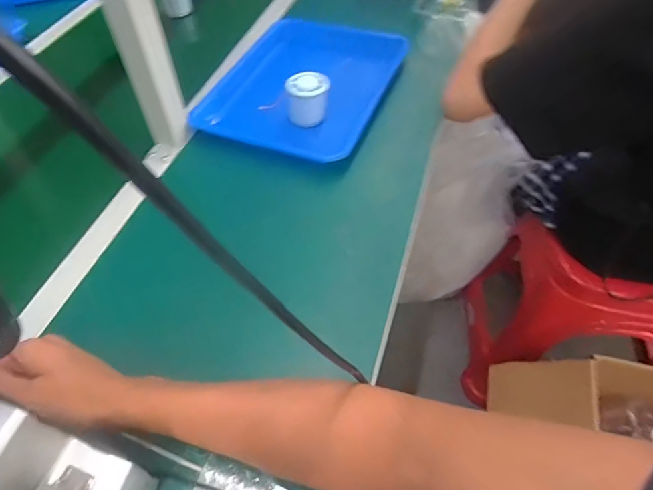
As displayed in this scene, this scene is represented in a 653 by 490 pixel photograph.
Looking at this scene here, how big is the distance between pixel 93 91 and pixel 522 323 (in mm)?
1012

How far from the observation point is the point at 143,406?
339 mm

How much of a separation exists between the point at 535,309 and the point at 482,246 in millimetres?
170

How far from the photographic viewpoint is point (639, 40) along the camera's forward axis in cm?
58.2

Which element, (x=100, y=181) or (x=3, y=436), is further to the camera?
(x=100, y=181)

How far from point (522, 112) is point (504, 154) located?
3.73 inches

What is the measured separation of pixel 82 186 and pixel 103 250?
11.85 inches

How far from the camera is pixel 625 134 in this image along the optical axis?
0.673 meters

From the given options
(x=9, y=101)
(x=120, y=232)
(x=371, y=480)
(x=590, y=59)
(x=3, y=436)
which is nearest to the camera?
(x=3, y=436)

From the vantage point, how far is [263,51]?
0.733m

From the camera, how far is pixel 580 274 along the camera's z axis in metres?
0.815

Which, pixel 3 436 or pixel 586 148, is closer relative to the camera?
pixel 3 436

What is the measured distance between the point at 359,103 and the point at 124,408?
0.526 metres

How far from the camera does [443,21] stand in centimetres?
82.9

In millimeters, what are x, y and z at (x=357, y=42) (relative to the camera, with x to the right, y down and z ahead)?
(49, -352, 756)

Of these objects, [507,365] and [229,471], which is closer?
[229,471]

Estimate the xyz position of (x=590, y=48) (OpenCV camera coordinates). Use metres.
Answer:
(0.358, -0.273, 0.653)

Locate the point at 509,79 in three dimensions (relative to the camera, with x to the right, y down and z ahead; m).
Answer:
(0.310, -0.289, 0.797)

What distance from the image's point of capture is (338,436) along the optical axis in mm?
331

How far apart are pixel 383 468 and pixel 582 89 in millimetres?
633

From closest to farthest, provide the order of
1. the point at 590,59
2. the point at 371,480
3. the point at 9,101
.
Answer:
the point at 371,480 < the point at 590,59 < the point at 9,101

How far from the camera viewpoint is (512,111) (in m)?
0.821

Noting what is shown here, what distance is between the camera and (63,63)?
738 millimetres
